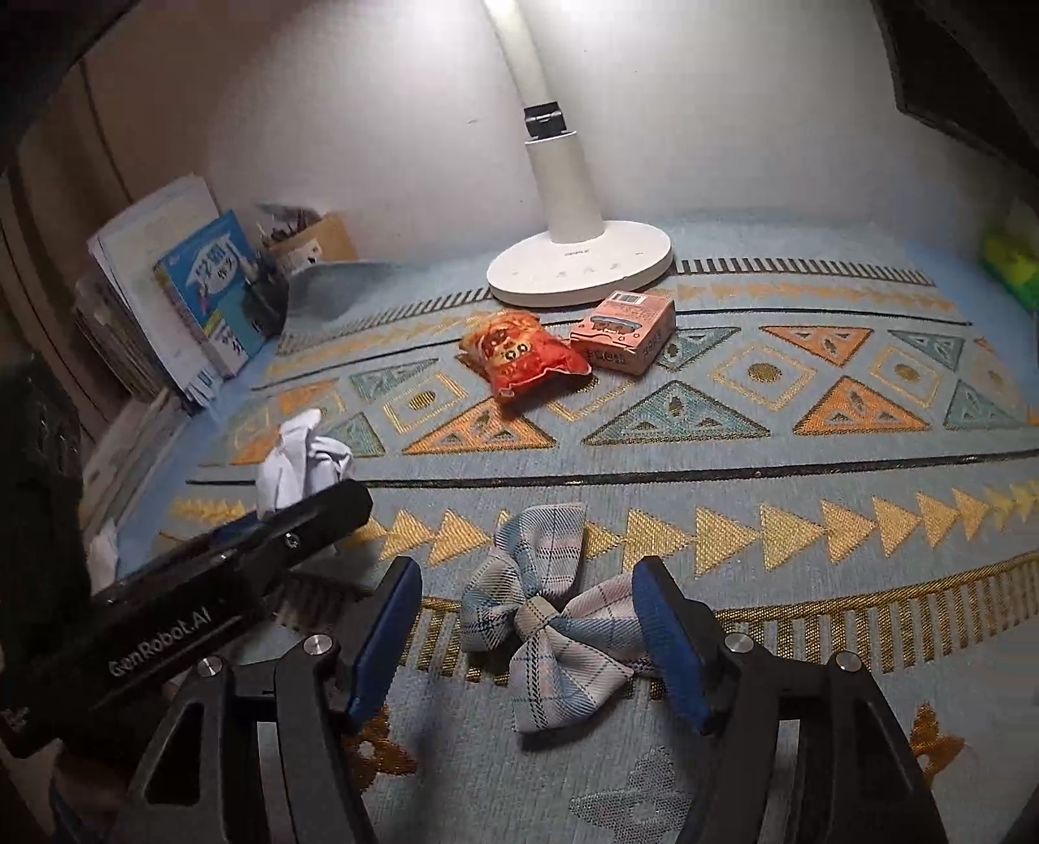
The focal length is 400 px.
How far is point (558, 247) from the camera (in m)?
0.31
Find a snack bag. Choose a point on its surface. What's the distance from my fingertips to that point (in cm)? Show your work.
Where the fingertips would meet: at (526, 567), depth: about 12.9 cm
Snack bag: at (510, 347), depth: about 20.7 cm
Forward = object depth - fingertip depth = 20.7 - 12.9 = 7.8 cm
Right of the fingertips: about -0.8 cm
Down from the fingertips: about -9.6 cm
Total distance = sqrt(forward^2 + right^2 + down^2) = sqrt(7.8^2 + (-0.8)^2 + (-9.6)^2) = 12.4 cm
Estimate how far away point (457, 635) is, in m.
0.14
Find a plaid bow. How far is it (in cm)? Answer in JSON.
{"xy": [568, 663], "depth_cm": 11.0}
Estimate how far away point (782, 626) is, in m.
0.10
